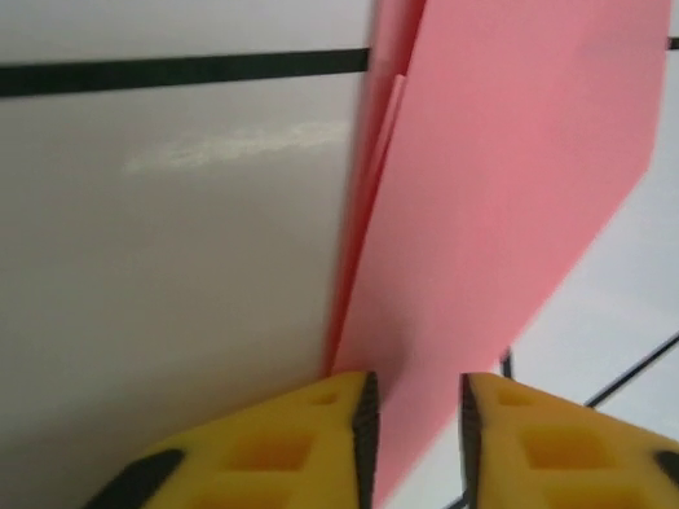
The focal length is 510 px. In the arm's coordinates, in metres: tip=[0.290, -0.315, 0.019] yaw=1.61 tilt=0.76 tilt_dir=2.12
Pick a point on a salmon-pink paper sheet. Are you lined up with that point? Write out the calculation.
Salmon-pink paper sheet: pixel (524, 131)
Spot straight below the gripper: (388, 377)
Gap right in the picture ≈ 0.038 m
Gap up in the picture ≈ 0.050 m
Picture right, in the arm's axes = (cos(yaw), sin(yaw)) = (cos(1.61), sin(1.61)) = (-0.039, 0.999)
Picture up, in the arm's axes = (-sin(yaw), cos(yaw)) = (-0.999, -0.039)
Move = gap right × picture right + gap up × picture up = 0.038 × (-0.039, 0.999) + 0.050 × (-0.999, -0.039) = (-0.051, 0.036) m
Goal = tip + move = (0.290, -0.315) + (-0.051, 0.036) = (0.239, -0.279) m
Length of the move = √((-0.051)² + 0.036²) = 0.062 m
Lined up (within 0.02 m)? 0.062 ≥ 0.02, so no
